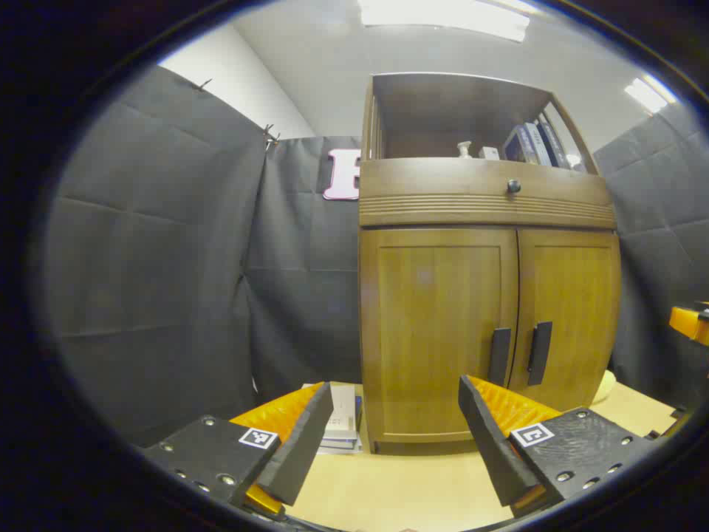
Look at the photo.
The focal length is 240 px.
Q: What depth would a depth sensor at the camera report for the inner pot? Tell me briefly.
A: I don't see any inner pot in this image.
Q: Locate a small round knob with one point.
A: x=513, y=186
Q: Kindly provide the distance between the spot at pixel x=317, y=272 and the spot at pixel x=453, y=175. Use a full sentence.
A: The distance from the spot at pixel x=317, y=272 to the spot at pixel x=453, y=175 is 639 mm.
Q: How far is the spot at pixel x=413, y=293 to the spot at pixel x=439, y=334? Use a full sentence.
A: Measured point to point, the spot at pixel x=413, y=293 and the spot at pixel x=439, y=334 are 81 mm apart.
